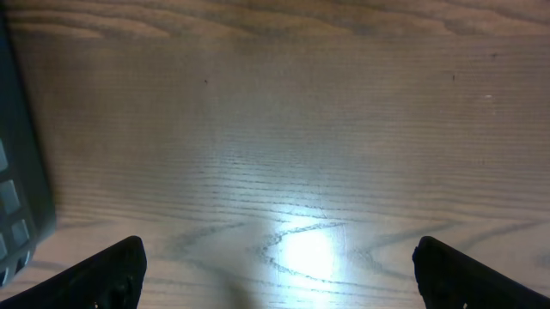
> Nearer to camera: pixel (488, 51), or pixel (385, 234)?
Pixel (488, 51).
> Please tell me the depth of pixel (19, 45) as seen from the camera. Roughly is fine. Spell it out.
Twenty-five centimetres.
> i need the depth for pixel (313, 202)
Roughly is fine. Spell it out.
Twenty-nine centimetres.
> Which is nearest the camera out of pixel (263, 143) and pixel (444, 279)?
Pixel (444, 279).
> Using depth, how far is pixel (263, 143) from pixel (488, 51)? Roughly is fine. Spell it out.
Twenty-two centimetres.
